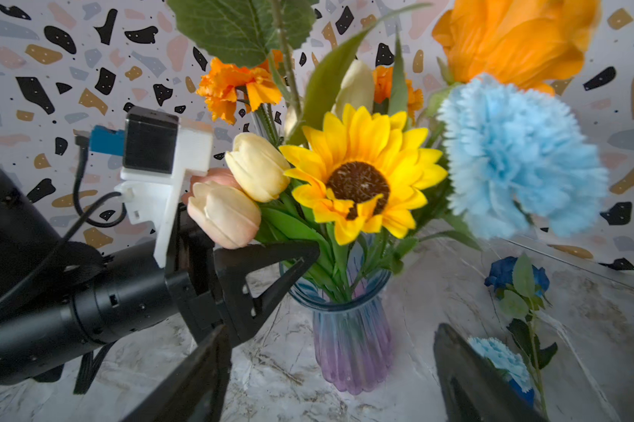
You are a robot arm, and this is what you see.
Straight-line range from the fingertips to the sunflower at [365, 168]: 0.077 metres.
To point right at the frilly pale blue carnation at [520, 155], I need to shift 0.064 metres right and 0.059 metres up.
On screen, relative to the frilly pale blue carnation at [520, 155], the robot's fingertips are lower.
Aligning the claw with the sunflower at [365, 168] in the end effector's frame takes 0.016 metres right and 0.037 metres up.
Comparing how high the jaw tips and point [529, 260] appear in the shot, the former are lower.
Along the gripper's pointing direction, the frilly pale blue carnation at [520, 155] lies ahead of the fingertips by 0.022 metres.
